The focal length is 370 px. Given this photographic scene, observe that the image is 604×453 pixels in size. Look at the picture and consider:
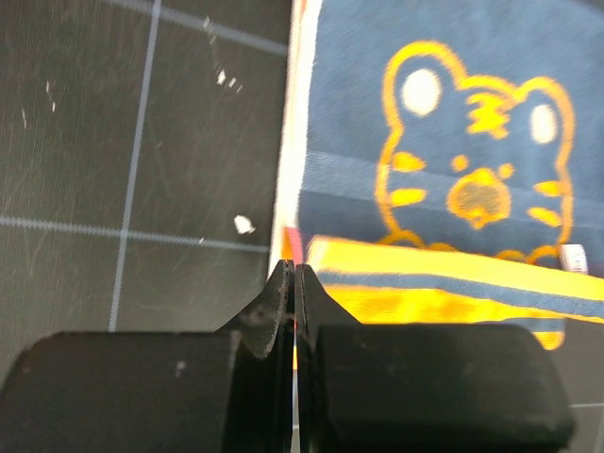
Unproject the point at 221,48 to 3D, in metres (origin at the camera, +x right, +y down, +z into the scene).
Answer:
(-0.042, -0.092, 0.188)

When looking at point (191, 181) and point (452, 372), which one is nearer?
point (452, 372)

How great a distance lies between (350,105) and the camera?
0.210 meters

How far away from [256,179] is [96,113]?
0.269 feet

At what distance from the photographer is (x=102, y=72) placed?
0.560 feet

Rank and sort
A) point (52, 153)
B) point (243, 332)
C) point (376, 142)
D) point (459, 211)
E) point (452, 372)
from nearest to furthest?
point (452, 372) → point (243, 332) → point (52, 153) → point (376, 142) → point (459, 211)

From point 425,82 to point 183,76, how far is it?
14.1cm

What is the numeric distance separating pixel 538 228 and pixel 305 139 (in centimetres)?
17.9

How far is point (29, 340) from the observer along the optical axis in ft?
0.568

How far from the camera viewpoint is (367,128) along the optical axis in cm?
21.4

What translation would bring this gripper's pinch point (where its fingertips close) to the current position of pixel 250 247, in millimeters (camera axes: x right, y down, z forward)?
(-26, -8, 57)

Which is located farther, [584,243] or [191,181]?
[584,243]

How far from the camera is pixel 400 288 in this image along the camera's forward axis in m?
0.201

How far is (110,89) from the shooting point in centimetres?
17.3

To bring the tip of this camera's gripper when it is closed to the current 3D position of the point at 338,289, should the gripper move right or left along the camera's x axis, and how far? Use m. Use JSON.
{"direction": "right", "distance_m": 0.021}

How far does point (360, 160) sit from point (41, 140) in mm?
159

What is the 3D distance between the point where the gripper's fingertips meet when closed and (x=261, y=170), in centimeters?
7.6

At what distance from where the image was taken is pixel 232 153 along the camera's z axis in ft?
0.645

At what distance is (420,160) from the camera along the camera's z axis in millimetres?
227

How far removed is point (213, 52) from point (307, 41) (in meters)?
0.049

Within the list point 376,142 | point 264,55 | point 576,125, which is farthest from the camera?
point 576,125

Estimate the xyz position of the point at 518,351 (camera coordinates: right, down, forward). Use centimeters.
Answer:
(1.9, 1.1, 3.3)

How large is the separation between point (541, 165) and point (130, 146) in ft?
0.859

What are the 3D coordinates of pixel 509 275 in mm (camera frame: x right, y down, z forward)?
(115, 26, 205)

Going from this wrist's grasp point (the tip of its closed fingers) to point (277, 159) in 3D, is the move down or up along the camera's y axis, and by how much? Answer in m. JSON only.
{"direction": "up", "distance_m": 0.057}

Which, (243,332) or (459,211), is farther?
(459,211)

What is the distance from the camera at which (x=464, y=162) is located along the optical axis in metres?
0.237
